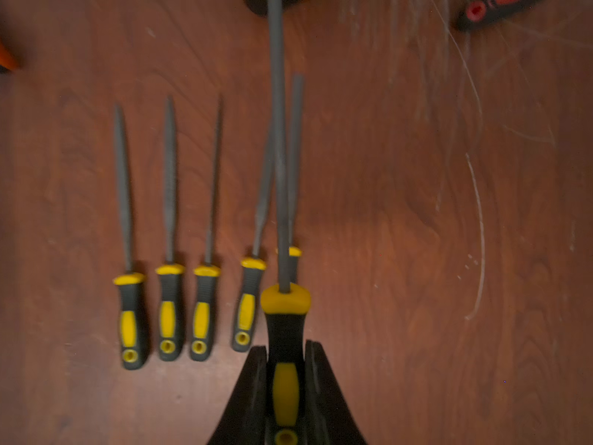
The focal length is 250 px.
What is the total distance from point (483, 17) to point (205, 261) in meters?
0.259

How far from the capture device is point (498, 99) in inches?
7.72

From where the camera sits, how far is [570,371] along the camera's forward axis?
8.02 inches

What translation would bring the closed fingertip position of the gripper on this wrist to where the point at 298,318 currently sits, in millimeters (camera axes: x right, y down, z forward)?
(2, -21, -16)

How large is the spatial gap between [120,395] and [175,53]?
241 mm

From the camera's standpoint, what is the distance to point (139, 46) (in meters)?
0.181

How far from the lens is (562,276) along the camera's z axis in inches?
7.97

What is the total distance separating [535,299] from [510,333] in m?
0.032

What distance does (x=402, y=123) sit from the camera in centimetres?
19.1

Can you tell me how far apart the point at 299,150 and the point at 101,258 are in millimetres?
165

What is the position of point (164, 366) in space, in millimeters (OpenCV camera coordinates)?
(-99, 100, 185)

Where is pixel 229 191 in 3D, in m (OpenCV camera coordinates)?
(-0.051, -0.021, 0.185)

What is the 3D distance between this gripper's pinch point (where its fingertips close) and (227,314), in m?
0.105

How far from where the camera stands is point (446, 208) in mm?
195

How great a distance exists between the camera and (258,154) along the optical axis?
186 millimetres

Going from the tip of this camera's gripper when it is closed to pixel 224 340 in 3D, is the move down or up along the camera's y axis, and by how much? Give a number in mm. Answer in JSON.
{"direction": "down", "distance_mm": 32}

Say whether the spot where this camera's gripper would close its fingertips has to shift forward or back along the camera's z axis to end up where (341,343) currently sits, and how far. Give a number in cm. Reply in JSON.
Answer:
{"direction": "forward", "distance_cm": 9.6}

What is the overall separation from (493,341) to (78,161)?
1.115 ft

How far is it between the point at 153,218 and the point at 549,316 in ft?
1.030

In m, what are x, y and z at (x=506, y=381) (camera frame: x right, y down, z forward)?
(0.165, 0.116, 0.200)

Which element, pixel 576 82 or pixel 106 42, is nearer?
pixel 106 42

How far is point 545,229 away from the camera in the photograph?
0.659 ft

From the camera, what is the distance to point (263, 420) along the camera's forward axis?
6.1cm
